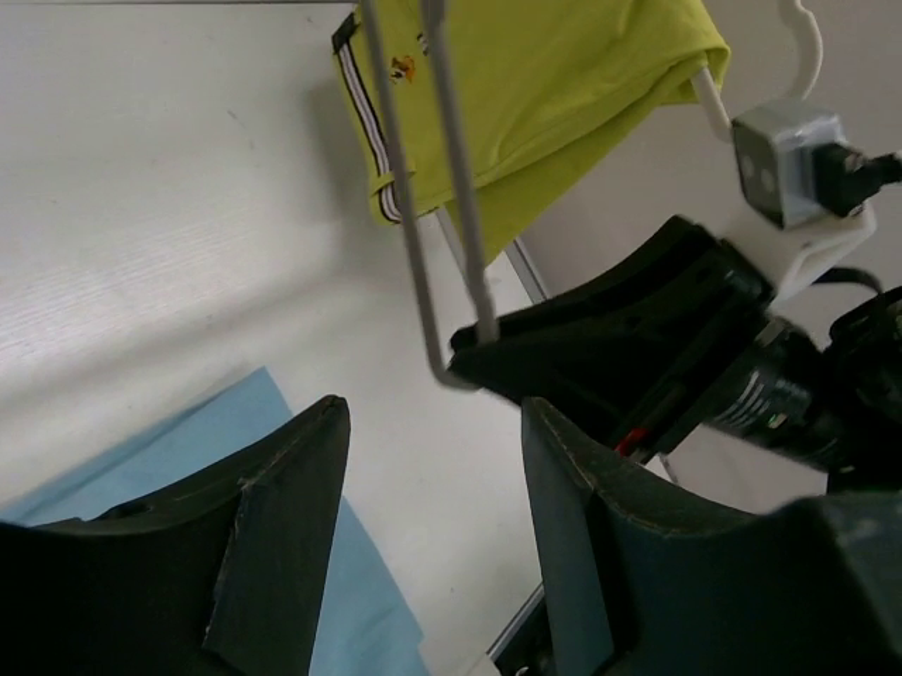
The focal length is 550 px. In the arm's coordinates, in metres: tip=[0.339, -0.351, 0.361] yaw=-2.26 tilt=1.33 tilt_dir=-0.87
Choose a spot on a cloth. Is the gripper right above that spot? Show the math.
Cloth: at (555, 78)
Going straight down, the gripper lands at: (166, 507)
Error right in the image ≈ 0.155 m
Error up in the image ≈ 0.286 m
Image right, in the arm's axes = (cos(yaw), sin(yaw)) = (cos(-2.26), sin(-2.26)) = (-0.636, -0.772)
Image up, in the arm's axes = (-sin(yaw), cos(yaw)) = (0.772, -0.636)
Move = error right × image right + error up × image up = 0.155 × (-0.636, -0.772) + 0.286 × (0.772, -0.636) = (0.122, -0.302) m
Goal = tip + move = (0.339, -0.351) + (0.122, -0.302) = (0.461, -0.653) m
Length of the move = √(0.122² + (-0.302)²) = 0.326 m
Lined up (within 0.02 m)? 0.326 ≥ 0.02, so no
